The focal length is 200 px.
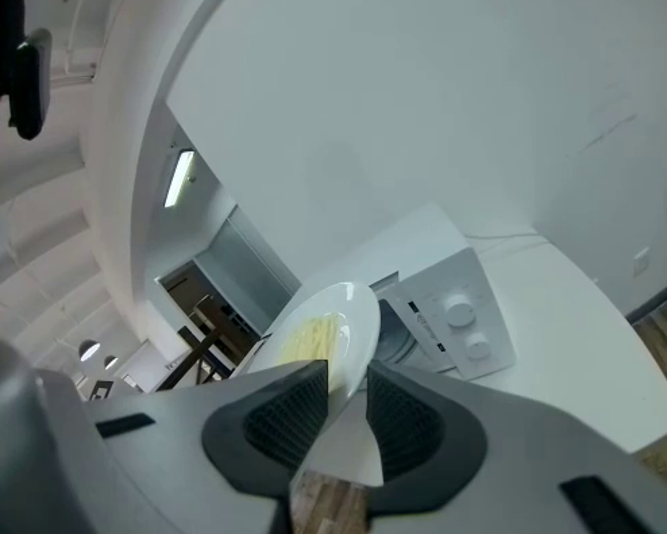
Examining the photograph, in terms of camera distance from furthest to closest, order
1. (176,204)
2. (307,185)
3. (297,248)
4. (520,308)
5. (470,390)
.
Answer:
(176,204)
(297,248)
(307,185)
(520,308)
(470,390)

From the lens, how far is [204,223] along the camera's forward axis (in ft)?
12.15

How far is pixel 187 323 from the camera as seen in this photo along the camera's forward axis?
11.080ft

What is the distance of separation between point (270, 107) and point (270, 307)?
421.5cm

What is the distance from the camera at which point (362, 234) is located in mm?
686

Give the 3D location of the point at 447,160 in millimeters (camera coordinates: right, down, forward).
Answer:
(311, -296, 475)

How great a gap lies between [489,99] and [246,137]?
0.79 metres

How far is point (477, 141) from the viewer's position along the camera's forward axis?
41.9cm

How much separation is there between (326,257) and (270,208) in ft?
0.96

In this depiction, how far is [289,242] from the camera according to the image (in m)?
0.83

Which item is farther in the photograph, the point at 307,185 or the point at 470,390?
the point at 307,185

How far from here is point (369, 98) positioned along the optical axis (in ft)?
1.53

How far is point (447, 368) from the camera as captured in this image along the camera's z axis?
0.34 meters

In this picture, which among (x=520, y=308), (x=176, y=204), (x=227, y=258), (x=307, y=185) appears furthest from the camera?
(x=227, y=258)

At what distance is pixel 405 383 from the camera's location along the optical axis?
0.08 meters

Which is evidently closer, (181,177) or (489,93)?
(489,93)

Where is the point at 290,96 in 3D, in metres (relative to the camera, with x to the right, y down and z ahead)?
(-0.144, -0.538, 0.533)

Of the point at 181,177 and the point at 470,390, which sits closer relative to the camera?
the point at 470,390

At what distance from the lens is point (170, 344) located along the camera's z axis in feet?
10.75

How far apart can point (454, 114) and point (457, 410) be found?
2.087 feet

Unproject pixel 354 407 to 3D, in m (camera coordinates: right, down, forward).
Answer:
(0.047, 0.346, 0.444)

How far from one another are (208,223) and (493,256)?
4.41m

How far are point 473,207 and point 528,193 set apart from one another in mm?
177
